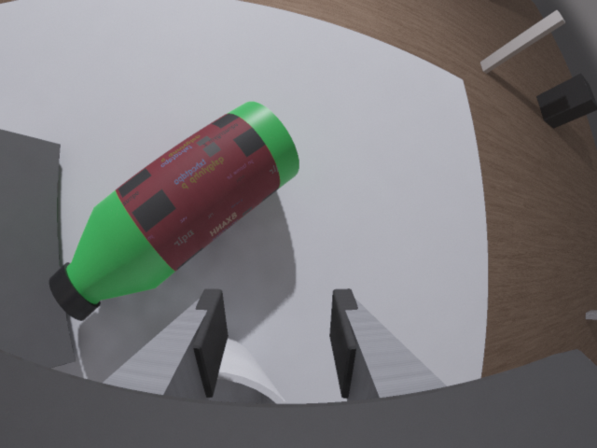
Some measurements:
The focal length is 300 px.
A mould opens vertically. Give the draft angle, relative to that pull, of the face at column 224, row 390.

about 90°

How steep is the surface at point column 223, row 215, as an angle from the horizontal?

about 53°

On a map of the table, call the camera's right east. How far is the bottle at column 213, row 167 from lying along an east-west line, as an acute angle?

about 41°

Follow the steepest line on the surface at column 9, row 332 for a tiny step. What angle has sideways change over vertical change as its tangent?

about 39°

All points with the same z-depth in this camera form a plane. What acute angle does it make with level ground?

about 21°

